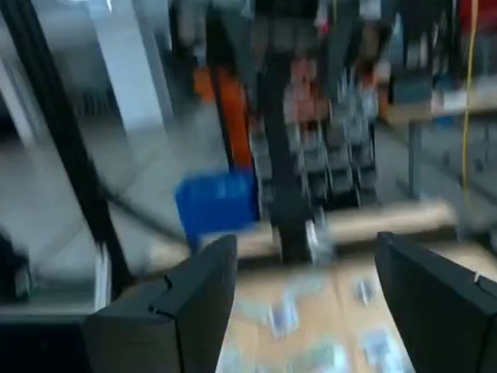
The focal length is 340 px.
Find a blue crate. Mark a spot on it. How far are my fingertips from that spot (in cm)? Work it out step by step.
Where the fingertips would meet: at (304, 246), depth ≈ 10.9 cm
Blue crate: at (214, 197), depth ≈ 235.6 cm
Ahead = object depth − fingertip depth = 235.6 − 10.9 = 224.7 cm
Right of the fingertips ≈ -41.4 cm
Down from the fingertips ≈ 3.8 cm
Straight-line distance = √(ahead² + right² + down²) = √(224.7² + (-41.4)² + 3.8²) = 228.5 cm
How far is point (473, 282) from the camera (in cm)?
6.9
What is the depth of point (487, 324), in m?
0.06
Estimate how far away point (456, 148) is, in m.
3.74
